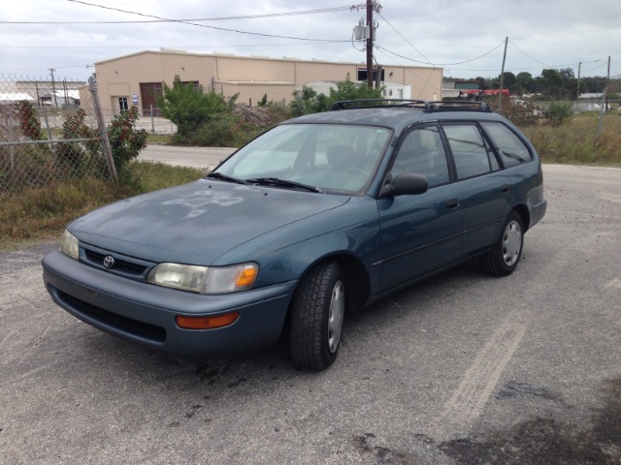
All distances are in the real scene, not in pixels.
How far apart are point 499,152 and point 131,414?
155 inches

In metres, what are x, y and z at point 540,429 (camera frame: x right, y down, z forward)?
(1.18, 1.01, 2.88)

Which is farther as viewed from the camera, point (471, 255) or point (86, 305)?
point (471, 255)

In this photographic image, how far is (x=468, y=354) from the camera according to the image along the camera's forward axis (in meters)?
3.76

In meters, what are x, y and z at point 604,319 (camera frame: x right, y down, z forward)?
(2.28, 0.67, 4.36)

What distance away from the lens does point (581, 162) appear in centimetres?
1614

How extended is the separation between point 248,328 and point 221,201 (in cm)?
105

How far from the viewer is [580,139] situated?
1755cm

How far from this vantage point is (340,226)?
11.4 feet

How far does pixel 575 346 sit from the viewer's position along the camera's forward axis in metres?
3.88

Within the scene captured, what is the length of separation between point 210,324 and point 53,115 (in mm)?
7192

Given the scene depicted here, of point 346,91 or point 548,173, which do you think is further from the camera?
point 346,91

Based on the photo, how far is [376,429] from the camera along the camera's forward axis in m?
2.87

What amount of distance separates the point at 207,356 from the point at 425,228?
193 centimetres

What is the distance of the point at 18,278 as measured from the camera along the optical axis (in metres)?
5.31

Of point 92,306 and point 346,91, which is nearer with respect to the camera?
point 92,306

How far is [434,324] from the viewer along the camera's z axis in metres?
4.27

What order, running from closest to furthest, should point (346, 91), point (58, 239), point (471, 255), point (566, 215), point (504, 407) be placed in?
point (504, 407) < point (471, 255) < point (58, 239) < point (566, 215) < point (346, 91)

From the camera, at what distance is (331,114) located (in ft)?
15.9

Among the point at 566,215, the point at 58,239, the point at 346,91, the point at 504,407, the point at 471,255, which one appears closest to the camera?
the point at 504,407

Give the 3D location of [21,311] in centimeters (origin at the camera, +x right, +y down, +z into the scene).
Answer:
(-231, 63, 450)

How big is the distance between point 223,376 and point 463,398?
1.42m

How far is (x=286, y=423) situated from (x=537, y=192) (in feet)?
13.1
